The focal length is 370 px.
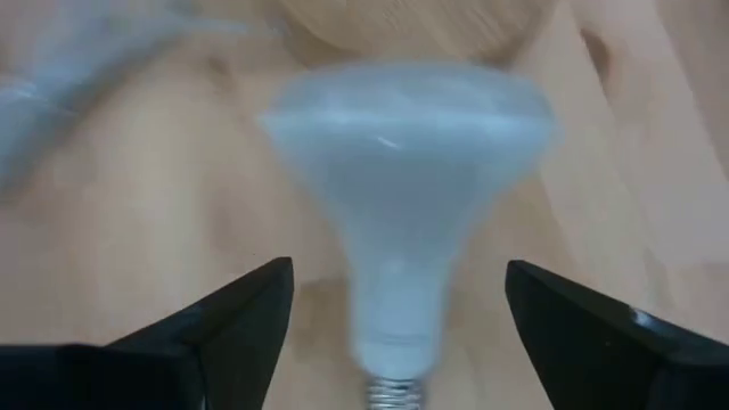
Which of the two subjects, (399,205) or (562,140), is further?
(562,140)

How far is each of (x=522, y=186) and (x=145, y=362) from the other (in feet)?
0.54

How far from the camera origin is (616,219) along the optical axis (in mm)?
176

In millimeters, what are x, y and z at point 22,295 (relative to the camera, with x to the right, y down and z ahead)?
(-151, 39, 159)

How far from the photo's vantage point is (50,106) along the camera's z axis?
16.4cm

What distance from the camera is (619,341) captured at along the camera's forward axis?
6.5cm

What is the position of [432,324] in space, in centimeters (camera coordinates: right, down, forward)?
(2.5, 4.5, 13.8)

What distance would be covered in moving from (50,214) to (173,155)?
6.0cm

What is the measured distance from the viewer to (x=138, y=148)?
0.558 ft

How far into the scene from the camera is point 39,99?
16.1 centimetres

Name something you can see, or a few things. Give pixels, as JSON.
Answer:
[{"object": "white lightbulb", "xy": [404, 171]}]

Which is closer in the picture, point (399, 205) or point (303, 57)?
point (399, 205)

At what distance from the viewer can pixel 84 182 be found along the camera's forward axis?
0.17 metres

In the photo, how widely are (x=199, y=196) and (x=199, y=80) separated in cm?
5.7

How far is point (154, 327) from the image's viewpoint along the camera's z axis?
64 millimetres

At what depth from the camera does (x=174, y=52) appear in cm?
17.7

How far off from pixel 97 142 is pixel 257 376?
0.15 m
